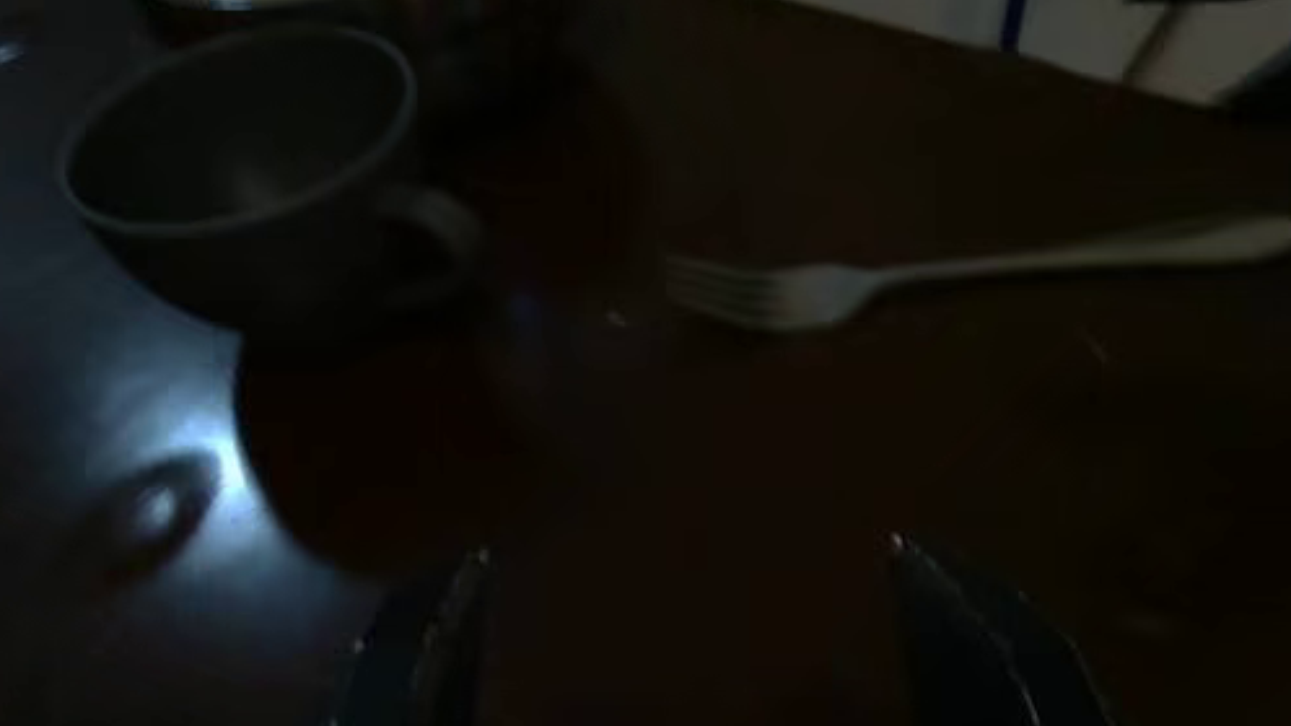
How wide is the dark cup, so I know how far to open the claw in m?
Approx. 0.084 m.

What depth does the camera see the fork at in m?
Approx. 0.301 m.

Work out how far the dark cup is from the camera's viewpoint. (in m)
Approx. 0.334 m.

Could you tell me how far apart the dark cup at 247,167 and the fork at 810,296 really are in m?
Approx. 0.179 m.

